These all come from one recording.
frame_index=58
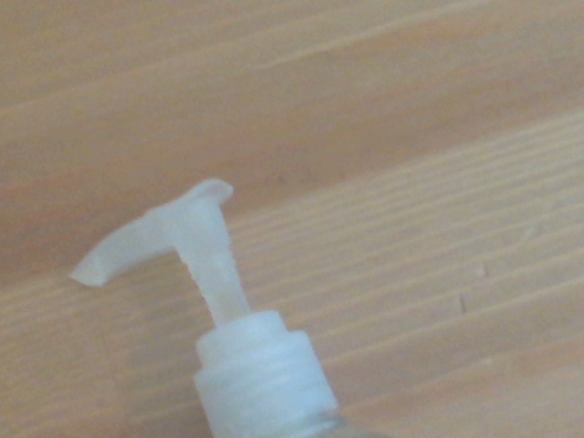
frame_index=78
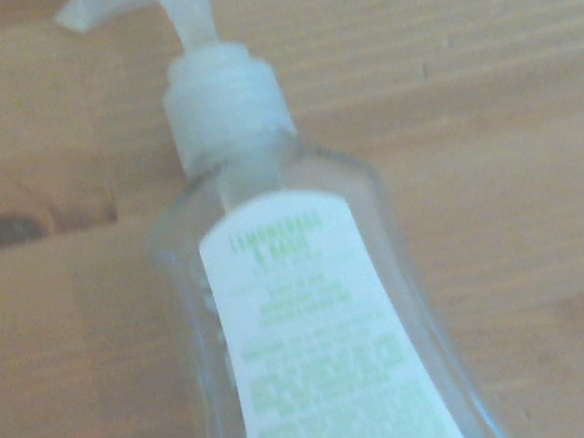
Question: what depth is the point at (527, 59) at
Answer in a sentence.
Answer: I'd say 26.2 centimetres.

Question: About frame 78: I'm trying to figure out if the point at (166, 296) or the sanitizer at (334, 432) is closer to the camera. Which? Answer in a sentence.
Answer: It's the sanitizer at (334, 432).

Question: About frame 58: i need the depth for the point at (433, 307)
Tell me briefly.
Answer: Close to 24.4 centimetres.

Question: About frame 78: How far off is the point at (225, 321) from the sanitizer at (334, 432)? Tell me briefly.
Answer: About 3.3 centimetres.

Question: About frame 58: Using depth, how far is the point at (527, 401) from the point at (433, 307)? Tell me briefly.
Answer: 3.1 centimetres

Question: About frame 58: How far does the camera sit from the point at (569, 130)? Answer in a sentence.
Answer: That's 25.9 centimetres.

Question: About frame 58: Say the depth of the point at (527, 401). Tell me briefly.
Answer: Looks like 23.8 centimetres.

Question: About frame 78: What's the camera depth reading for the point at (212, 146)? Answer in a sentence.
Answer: I'd estimate 22.3 centimetres.

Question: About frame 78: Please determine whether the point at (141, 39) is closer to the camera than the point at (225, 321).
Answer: no

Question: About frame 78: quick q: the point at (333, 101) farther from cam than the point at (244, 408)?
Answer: yes

